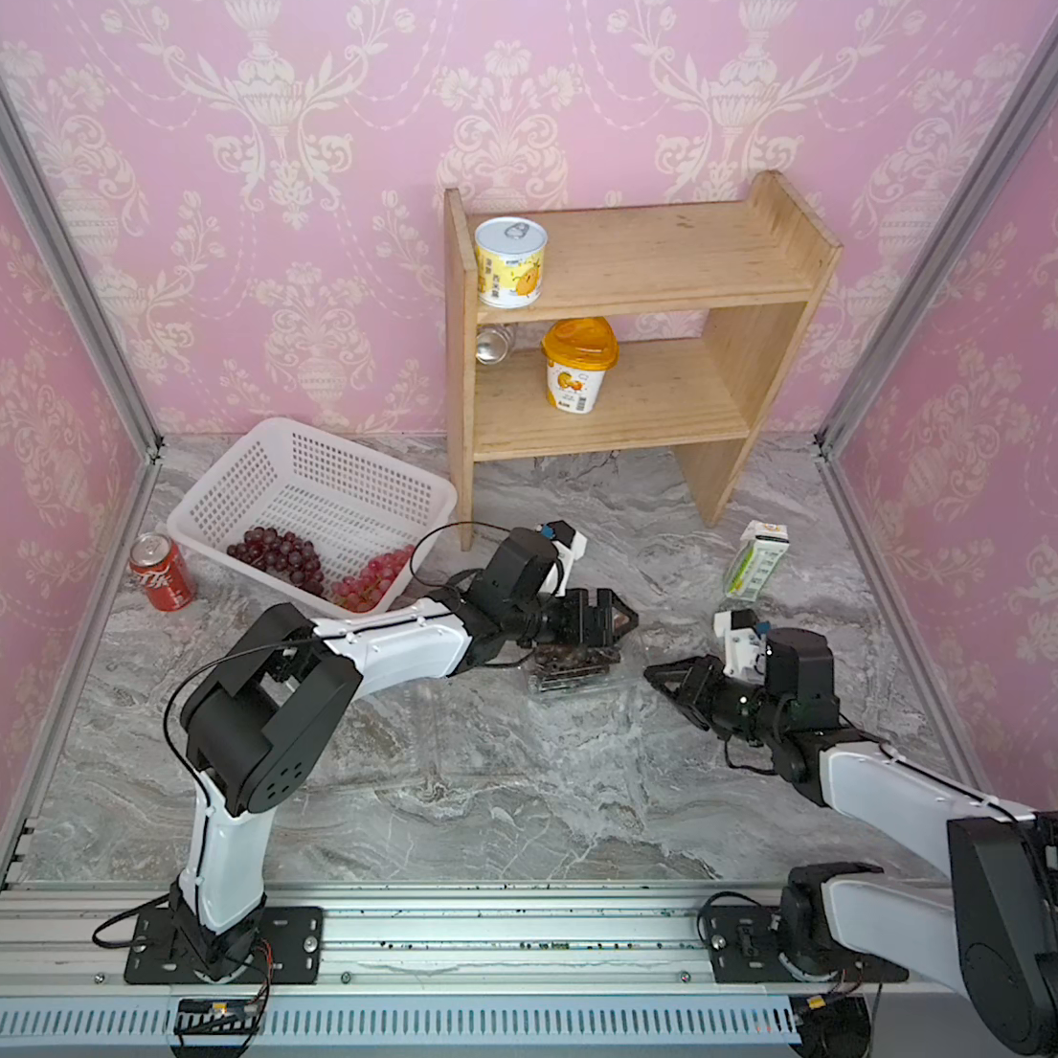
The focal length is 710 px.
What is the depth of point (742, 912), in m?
0.77
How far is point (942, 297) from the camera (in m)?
0.99
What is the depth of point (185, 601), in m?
1.01
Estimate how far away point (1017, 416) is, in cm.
87.1
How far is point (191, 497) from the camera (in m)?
1.02
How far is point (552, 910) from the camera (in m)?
0.79
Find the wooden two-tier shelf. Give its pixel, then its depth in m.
(664, 330), 1.095 m
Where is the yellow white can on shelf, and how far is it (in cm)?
(509, 268), 72.2 cm
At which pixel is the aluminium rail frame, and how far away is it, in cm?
(616, 964), 74.6 cm
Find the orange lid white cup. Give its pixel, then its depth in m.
(578, 352), 0.895 m
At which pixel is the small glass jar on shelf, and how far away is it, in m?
(494, 341), 0.964 m
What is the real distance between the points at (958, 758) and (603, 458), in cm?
63.9
